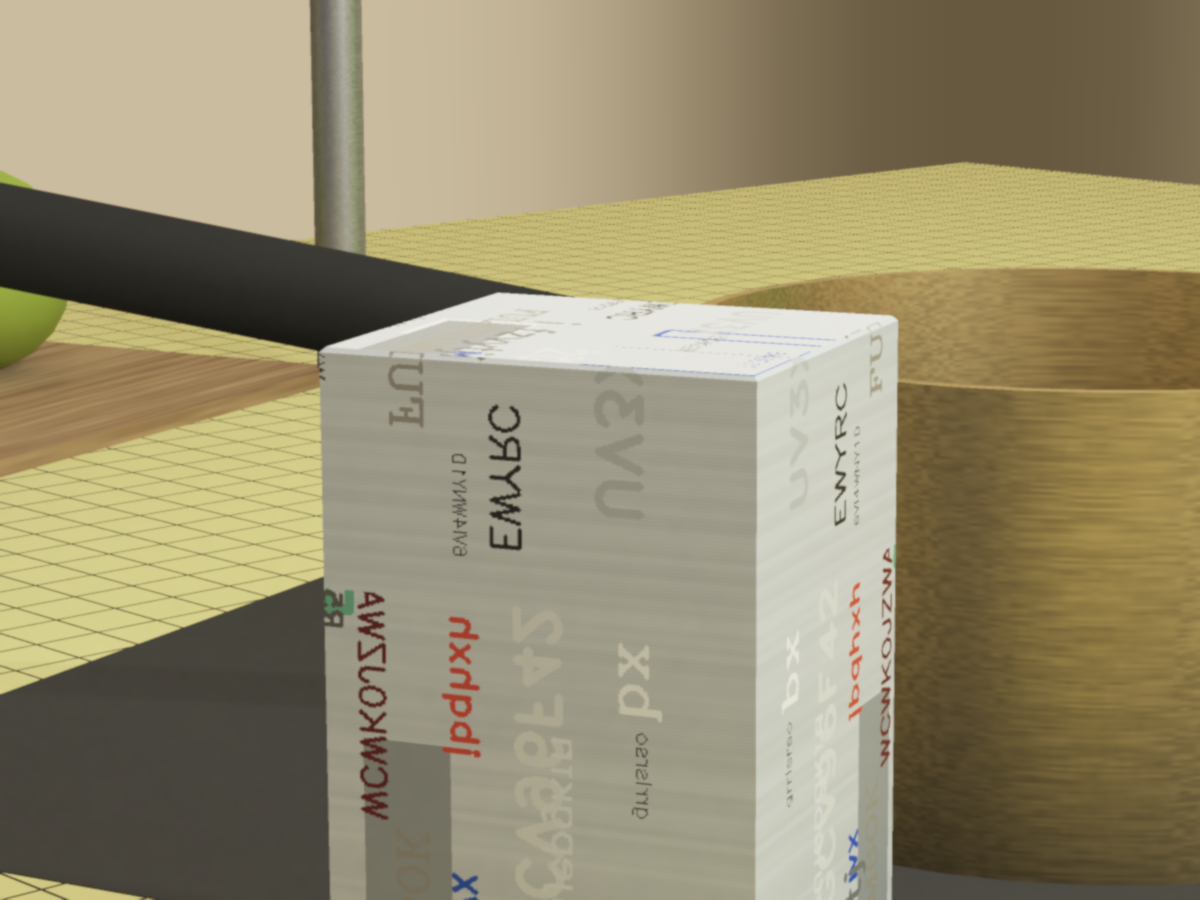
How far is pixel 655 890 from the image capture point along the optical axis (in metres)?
0.536

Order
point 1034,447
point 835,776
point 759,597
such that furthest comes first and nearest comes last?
point 1034,447, point 835,776, point 759,597

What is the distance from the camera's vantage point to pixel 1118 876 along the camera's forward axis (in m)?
0.656

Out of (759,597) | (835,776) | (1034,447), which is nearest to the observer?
(759,597)

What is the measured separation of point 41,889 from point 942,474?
0.188 m

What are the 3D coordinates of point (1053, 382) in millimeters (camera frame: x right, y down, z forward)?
(105, -16, 804)

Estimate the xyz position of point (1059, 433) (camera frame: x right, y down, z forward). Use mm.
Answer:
(85, -3, 640)

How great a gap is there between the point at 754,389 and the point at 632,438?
22 mm

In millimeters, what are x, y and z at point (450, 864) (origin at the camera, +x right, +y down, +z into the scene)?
(-24, 66, 550)

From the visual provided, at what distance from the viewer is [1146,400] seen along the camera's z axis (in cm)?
63.7

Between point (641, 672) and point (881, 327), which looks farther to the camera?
point (881, 327)

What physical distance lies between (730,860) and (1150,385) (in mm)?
300

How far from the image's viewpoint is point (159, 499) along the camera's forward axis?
3.347 feet

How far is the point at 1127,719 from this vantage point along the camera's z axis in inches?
25.58

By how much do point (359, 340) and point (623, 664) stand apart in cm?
6.8

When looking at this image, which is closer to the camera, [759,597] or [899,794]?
[759,597]

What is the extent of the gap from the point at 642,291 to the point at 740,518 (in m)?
0.919

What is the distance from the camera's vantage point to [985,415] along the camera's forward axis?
643mm

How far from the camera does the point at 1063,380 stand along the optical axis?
2.637 feet

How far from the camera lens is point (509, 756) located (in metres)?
0.543

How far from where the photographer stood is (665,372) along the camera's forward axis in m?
0.521

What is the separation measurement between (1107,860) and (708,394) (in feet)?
0.593
